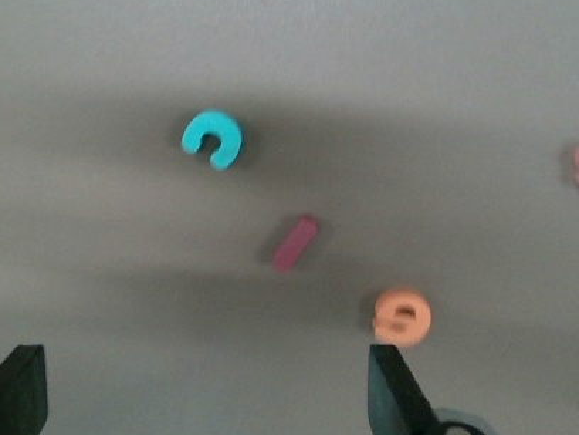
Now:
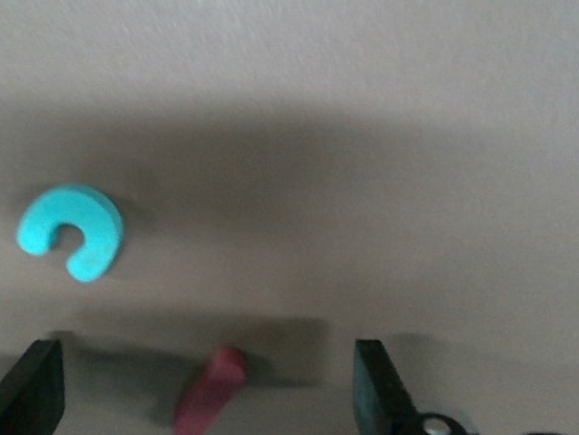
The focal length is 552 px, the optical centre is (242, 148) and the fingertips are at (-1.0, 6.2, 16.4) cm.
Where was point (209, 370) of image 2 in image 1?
[294, 227]
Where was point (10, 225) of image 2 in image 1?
[177, 135]
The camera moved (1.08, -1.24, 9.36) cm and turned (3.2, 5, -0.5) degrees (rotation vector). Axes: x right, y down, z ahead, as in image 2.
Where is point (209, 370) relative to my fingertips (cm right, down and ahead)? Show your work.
In image 1: (294, 227)
Lens distortion: small
Without the rotation = (294, 227) rotated by (-3.2, -5, 0.5) degrees = (245, 259)
Shift in y = 259 - 370 = -111 px
Pixels from centre = 259 - 148 = 111 px
Depth = (focal length * move down - pixels from centre * move ahead) / shift = (552 * (-1.24) - 111 * 9.36) / (-111) = (-684.48 - 1038.96) / (-111) = -1723.44 / (-111) = 15.5 cm
Right of the camera = (x - centre x) * depth / focal length = (209 - 242) * 15.5 / 552 = -0.9 cm
Down from the camera = (y - centre y) * depth / focal length = (370 - 148) * 15.5 / 552 = 6.2 cm
Offset = (right, down, depth) - fingertips = (-0.9, 6.2, 15.5) - (-1.0, 6.2, 16.4) = (0.1, 0.0, -0.9) cm
Between the fingers? yes
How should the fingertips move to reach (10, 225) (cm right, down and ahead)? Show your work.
In image 1: (177, 135)
Lens distortion: small
Without the rotation = (177, 135) rotated by (-3.2, -5, 0.5) degrees = (127, 165)
Shift in x = 127 - 10 = 117 px
Pixels from centre = 127 - 242 = -115 px
Depth = (focal length * move right - pixels from centre * move ahead) / shift = (552 * 1.08 - (-115) * 9.36) / 117 = (596.16 - (-1076.4)) / 117 = 1672.56 / 117 = 14.3 cm
Right of the camera = (x - centre x) * depth / focal length = (10 - 242) * 14.3 / 552 = -6.0 cm
Down from the camera = (y - centre y) * depth / focal length = (225 - 148) * 14.3 / 552 = 2.0 cm
Offset = (right, down, depth) - fingertips = (-6.0, 2.0, 14.3) - (-1.0, 6.2, 16.4) = (-5.0, -4.2, -2.1) cm
Between the fingers? no
